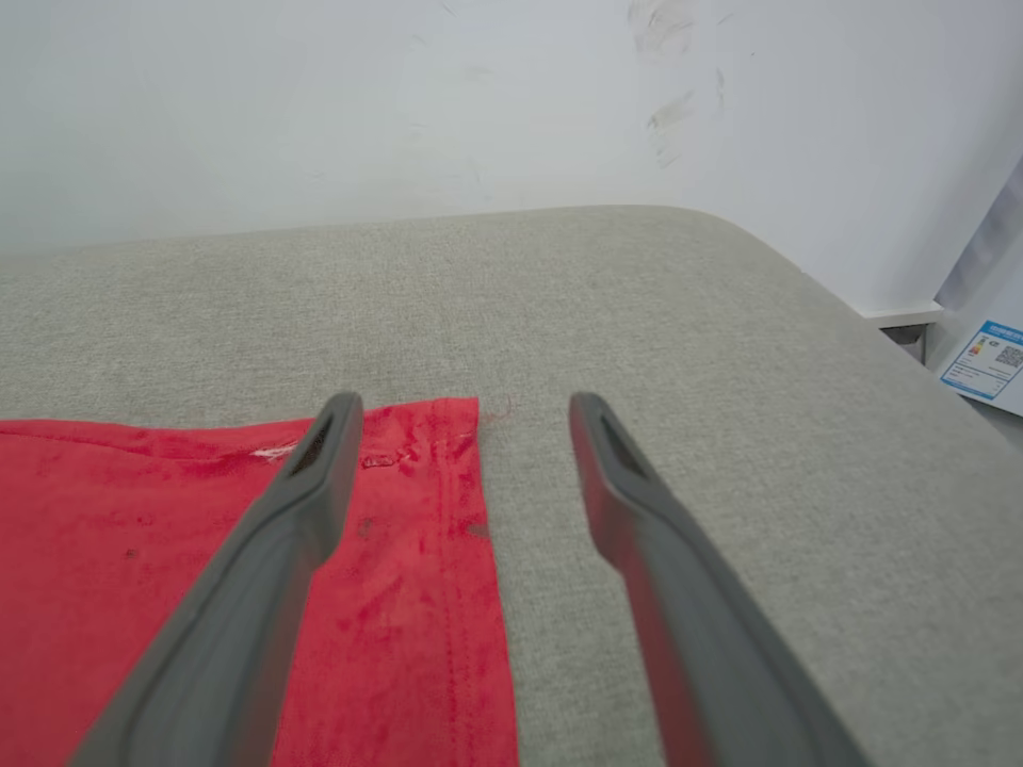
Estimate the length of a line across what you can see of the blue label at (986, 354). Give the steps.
Actual size ~ 7.5 cm
Opposite edges: (970, 341), (1014, 377)
Size in pixels = sqrt((1014 - 970)**2 + (377 - 341)**2) = 57 px
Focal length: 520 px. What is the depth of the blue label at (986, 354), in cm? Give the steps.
Distance from the camera = focal length * actual size / size in pixels = 520 * 7.5 / 57 = 68.4 cm
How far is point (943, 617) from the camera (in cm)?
16.4
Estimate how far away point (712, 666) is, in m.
0.061
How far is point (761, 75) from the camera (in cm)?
53.9
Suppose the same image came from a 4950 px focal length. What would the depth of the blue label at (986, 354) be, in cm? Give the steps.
Distance from the camera = focal length * actual size / size in pixels = 4950 * 7.5 / 57 = 651.3 cm
